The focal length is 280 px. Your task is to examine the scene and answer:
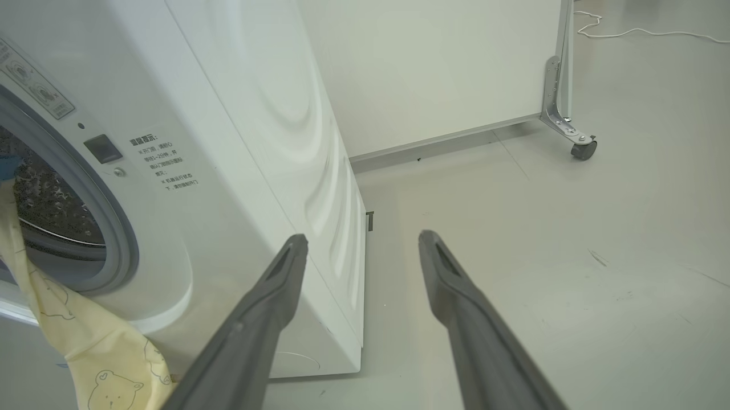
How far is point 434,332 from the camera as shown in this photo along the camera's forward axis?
0.501 meters

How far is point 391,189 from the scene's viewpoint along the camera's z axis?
0.860 metres

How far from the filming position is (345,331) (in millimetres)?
430

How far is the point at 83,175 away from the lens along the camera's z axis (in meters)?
0.239

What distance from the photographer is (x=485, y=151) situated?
34.65 inches

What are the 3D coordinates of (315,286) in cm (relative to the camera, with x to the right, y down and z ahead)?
(-6.0, 10.5, 35.2)

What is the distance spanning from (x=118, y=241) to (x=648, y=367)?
0.696 meters

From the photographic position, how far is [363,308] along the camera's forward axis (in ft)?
1.826

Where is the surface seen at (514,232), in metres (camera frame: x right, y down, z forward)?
(0.332, 0.065, 0.622)

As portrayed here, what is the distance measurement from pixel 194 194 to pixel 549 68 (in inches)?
35.94

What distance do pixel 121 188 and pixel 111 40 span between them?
0.140 meters

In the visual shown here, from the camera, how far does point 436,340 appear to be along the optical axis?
48.9 cm

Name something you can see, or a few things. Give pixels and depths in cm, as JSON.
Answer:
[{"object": "caster", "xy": [584, 150], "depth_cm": 71.8}]

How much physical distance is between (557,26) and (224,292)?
3.078 feet

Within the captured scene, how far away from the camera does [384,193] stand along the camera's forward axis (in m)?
0.855

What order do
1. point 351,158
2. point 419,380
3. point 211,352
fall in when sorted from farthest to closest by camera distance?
point 351,158 → point 419,380 → point 211,352

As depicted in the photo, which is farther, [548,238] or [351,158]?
[351,158]

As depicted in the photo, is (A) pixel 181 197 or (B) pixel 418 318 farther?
(B) pixel 418 318
